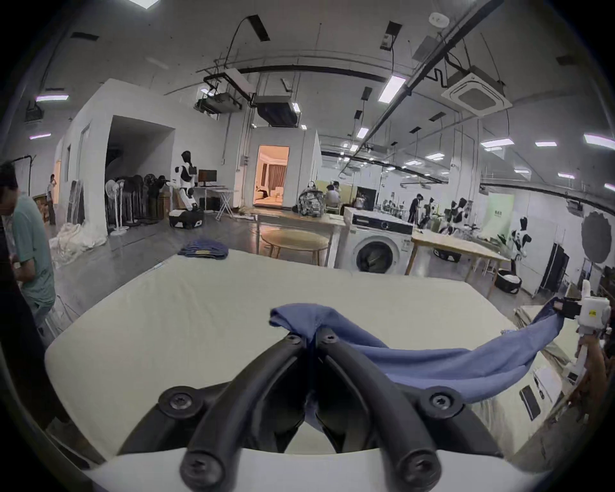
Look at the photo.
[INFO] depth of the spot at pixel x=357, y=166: 25 feet
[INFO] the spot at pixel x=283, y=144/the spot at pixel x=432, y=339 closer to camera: The spot at pixel x=432, y=339
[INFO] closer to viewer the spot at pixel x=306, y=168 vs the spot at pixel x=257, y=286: The spot at pixel x=257, y=286
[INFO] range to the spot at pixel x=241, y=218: 16 feet
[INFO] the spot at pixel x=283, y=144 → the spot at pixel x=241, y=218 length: 10 feet
